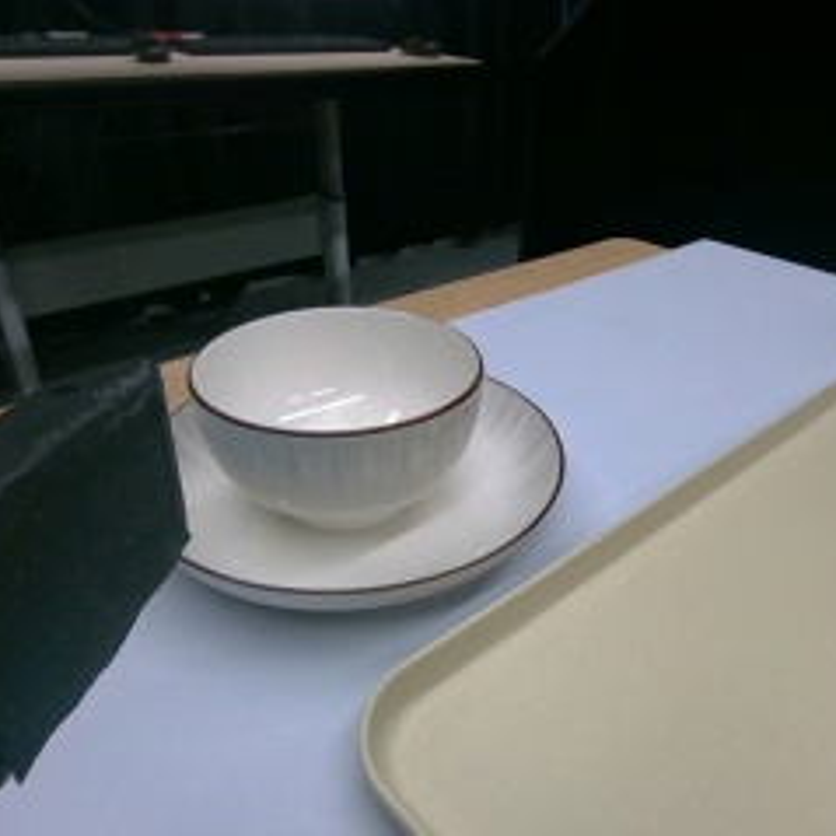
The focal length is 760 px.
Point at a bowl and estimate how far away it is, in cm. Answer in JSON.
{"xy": [337, 390], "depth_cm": 35.7}
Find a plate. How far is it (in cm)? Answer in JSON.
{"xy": [285, 564], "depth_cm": 29.7}
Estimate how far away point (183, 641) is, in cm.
27.0
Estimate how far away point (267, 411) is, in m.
0.340
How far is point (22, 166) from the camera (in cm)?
155.1
